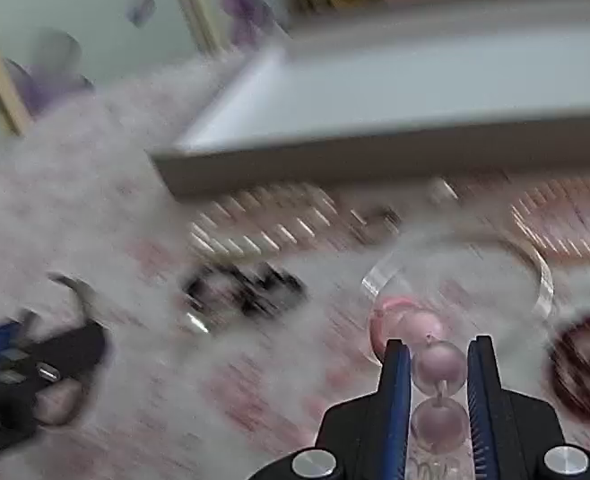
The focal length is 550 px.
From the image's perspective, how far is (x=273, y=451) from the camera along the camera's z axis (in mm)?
187

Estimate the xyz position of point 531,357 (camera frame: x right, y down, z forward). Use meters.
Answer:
(0.079, 0.041, 0.173)

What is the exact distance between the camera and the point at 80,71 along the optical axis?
4.055ft

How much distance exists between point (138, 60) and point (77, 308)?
1.28 m

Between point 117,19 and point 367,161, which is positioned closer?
point 367,161

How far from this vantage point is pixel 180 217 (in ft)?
1.09

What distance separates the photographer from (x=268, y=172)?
11.83 inches

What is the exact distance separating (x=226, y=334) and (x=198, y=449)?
0.06m

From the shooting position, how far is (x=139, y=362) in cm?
24.9

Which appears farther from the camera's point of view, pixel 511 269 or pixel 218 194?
pixel 218 194

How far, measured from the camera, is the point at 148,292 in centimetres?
28.6

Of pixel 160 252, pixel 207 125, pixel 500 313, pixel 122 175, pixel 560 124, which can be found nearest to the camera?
pixel 500 313

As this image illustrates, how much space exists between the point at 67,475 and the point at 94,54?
1.27 metres

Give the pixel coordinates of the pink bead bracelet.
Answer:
(437,406)

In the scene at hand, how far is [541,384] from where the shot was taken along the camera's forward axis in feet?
0.54

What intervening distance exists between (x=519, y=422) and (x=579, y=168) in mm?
188

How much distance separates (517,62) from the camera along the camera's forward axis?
329 mm

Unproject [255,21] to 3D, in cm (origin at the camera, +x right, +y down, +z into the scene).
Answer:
(-17.8, -80.0, 195.2)
